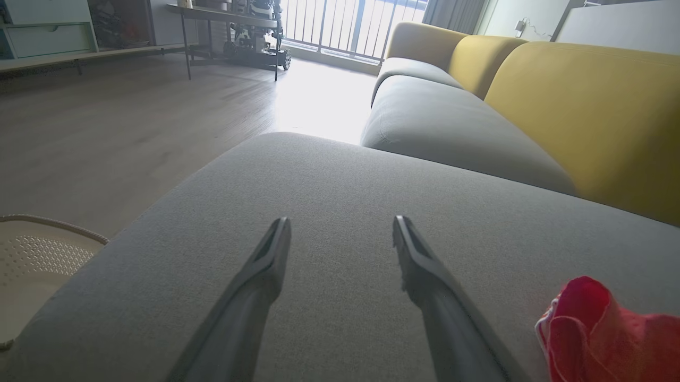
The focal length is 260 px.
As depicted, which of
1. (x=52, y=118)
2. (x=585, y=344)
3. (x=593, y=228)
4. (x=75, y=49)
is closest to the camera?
(x=585, y=344)

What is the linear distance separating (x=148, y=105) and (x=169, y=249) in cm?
156.0

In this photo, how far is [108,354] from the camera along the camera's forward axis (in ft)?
0.54

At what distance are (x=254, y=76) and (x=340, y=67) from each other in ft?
4.47

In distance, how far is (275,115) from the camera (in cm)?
155.4

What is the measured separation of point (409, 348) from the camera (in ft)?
0.65

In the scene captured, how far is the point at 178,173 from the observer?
951 mm

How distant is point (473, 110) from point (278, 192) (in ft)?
2.93

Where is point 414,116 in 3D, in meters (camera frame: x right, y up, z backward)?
(0.225, 0.202, -0.773)

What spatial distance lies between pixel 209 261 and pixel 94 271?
9.8cm

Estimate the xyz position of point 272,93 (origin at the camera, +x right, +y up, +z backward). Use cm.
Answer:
(-49.2, 67.1, -192.1)

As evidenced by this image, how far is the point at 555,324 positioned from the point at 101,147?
1.41 m

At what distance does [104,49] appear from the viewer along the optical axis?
1.69m

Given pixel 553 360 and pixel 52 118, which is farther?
pixel 52 118

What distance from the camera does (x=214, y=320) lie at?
2.39 inches

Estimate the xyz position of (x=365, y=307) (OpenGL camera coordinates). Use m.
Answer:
(0.022, -0.105, -0.218)

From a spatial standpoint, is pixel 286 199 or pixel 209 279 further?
pixel 286 199

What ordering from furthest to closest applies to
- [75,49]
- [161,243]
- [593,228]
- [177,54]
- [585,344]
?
[177,54]
[75,49]
[593,228]
[161,243]
[585,344]

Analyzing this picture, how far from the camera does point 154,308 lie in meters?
0.19

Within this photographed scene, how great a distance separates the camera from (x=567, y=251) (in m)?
0.30

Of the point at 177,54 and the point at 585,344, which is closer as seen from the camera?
the point at 585,344

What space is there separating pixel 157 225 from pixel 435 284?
0.29m

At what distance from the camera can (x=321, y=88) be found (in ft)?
7.39
